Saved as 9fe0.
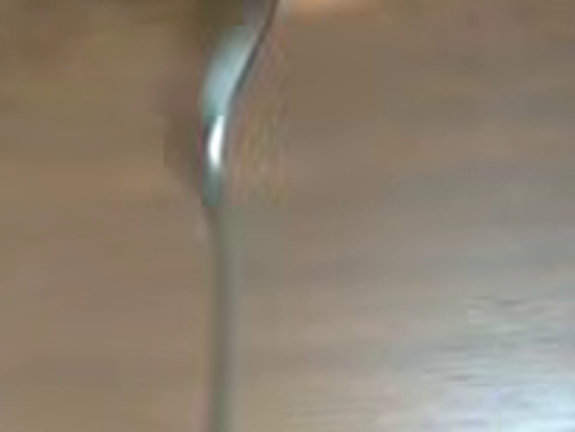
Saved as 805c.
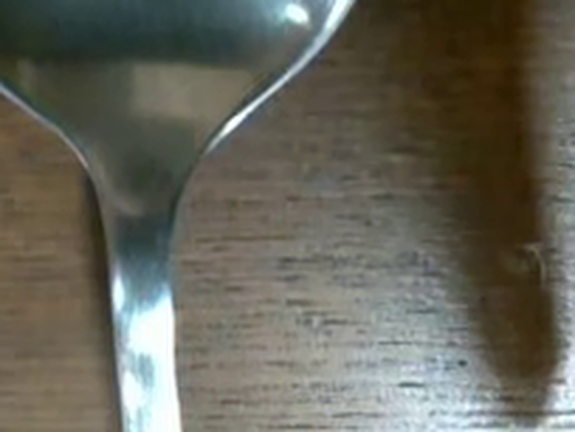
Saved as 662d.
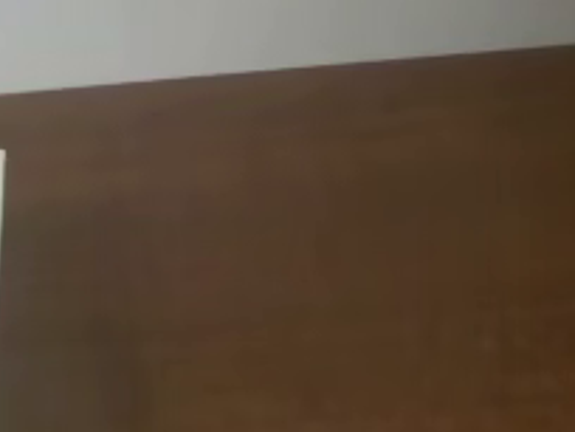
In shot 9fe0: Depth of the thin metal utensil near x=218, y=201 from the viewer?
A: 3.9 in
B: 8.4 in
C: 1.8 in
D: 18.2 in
B
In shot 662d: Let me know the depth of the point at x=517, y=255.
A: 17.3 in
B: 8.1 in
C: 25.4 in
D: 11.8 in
A
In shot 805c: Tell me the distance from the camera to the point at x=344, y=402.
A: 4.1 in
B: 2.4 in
A
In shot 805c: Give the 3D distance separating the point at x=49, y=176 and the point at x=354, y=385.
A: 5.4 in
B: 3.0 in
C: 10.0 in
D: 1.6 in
D
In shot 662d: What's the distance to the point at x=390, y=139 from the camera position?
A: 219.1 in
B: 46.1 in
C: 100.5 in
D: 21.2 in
D
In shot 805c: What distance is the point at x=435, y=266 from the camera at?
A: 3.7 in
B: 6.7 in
A
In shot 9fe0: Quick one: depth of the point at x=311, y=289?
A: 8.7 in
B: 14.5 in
A
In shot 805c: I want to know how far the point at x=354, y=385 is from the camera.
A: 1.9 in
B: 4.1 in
B
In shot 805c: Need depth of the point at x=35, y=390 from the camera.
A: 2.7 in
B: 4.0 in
B
